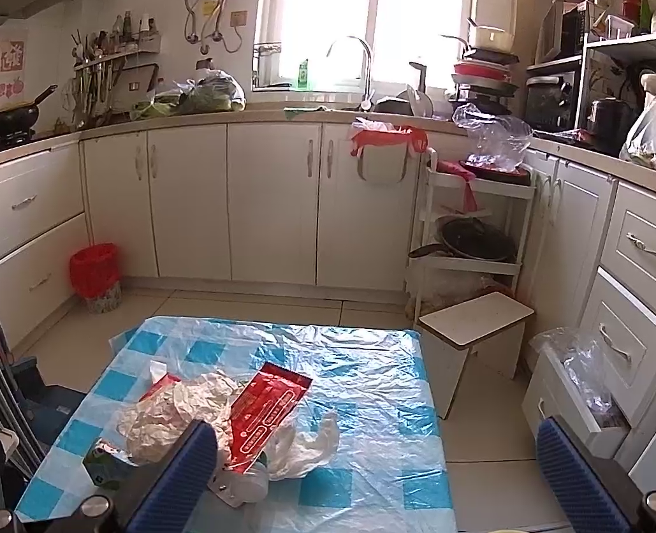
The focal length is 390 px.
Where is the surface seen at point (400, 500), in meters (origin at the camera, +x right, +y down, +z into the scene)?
(0.071, 0.243, 0.352)

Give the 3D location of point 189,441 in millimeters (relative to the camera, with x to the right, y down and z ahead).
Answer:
(-41, 48, 98)

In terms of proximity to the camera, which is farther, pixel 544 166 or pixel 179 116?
pixel 179 116

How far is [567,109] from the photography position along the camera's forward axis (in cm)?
119.5

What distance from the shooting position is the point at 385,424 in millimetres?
464

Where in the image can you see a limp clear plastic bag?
(307, 442)

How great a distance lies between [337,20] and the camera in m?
1.745

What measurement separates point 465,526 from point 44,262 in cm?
173.3

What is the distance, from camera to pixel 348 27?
174.7cm

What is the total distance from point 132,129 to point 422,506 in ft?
5.472

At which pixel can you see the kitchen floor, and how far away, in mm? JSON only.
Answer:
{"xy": [505, 429], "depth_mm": 967}

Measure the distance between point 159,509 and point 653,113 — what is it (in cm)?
99.8

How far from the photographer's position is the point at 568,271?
0.926 metres

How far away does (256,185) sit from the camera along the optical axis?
1.502 meters

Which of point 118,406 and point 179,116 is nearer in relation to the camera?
point 118,406

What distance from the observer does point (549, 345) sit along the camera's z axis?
0.832m

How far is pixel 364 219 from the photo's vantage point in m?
1.501

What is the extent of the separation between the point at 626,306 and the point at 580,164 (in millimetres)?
433

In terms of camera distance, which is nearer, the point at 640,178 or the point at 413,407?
the point at 413,407
